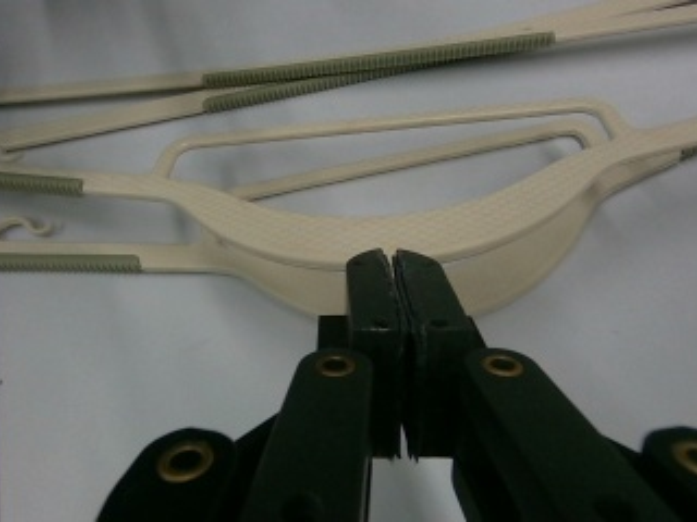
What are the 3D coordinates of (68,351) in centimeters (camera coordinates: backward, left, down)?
(-16.3, 9.7, 3.1)

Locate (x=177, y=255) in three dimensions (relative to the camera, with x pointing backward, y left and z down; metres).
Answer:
(-0.170, 0.062, -0.002)

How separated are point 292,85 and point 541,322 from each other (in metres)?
0.141

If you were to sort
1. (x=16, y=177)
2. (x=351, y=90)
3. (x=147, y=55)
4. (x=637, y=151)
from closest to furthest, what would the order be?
(x=637, y=151), (x=16, y=177), (x=351, y=90), (x=147, y=55)

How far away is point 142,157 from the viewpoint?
20.0 cm

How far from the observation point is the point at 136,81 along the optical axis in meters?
0.220

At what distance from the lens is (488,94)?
196mm

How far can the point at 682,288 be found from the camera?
0.495 feet

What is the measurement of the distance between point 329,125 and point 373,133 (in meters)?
0.018

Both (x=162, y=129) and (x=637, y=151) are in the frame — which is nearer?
(x=637, y=151)

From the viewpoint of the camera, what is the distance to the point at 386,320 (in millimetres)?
79

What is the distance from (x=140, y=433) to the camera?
5.80 inches

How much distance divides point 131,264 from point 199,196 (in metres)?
0.061

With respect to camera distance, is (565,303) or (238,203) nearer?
(238,203)

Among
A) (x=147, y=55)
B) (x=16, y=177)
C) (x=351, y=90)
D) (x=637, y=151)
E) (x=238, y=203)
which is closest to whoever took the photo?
(x=238, y=203)

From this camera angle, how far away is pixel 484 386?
6.7cm

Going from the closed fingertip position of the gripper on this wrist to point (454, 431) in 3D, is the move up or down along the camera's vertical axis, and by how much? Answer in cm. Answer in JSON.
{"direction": "down", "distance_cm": 2.2}

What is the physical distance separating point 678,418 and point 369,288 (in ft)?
0.355

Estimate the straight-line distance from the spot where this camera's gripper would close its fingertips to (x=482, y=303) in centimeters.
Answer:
5.1

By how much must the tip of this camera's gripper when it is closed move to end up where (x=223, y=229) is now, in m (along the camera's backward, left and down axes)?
(-0.006, 0.040, -0.014)

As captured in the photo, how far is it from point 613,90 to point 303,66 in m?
0.129

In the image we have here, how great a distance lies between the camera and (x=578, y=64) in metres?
0.199

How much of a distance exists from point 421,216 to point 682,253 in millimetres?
105

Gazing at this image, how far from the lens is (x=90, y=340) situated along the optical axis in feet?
0.537

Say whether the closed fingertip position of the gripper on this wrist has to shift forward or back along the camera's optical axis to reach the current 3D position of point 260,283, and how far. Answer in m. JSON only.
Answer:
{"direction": "forward", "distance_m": 0.050}

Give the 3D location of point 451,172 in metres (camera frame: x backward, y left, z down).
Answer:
(-0.180, -0.039, -0.034)

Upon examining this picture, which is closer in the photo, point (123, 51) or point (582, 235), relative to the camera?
point (582, 235)
